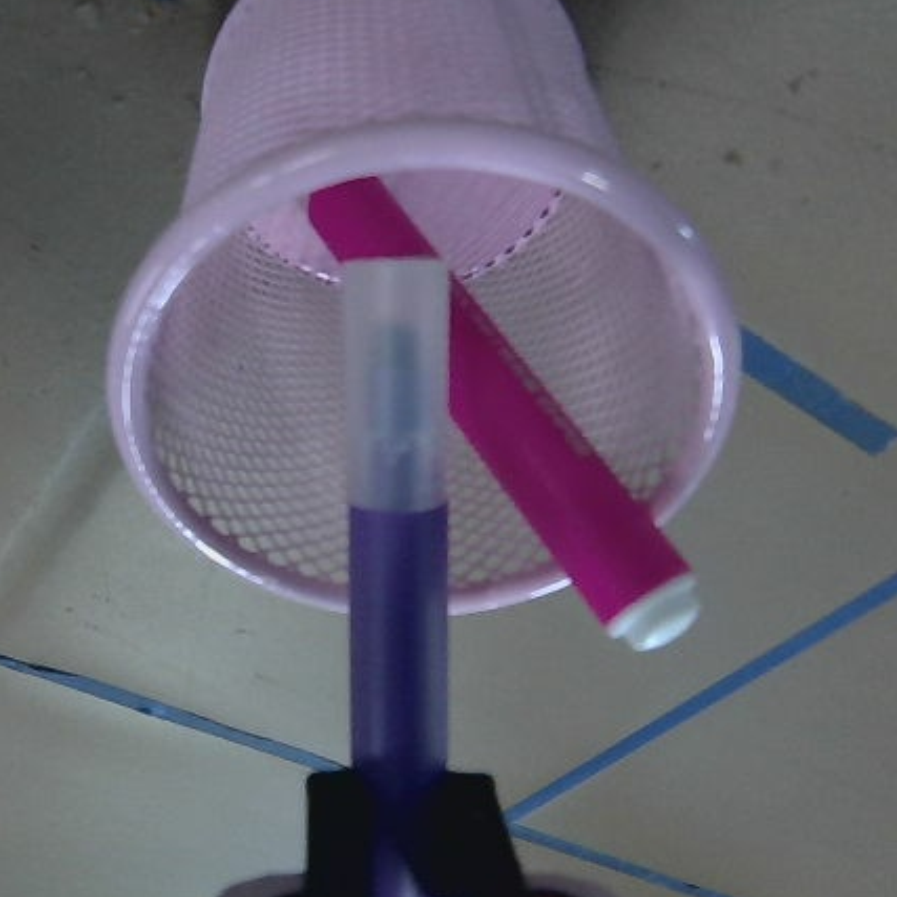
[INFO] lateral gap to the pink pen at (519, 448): right 16 millimetres
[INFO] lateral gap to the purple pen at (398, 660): left 3 millimetres
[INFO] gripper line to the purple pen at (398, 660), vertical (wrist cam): up 32 millimetres
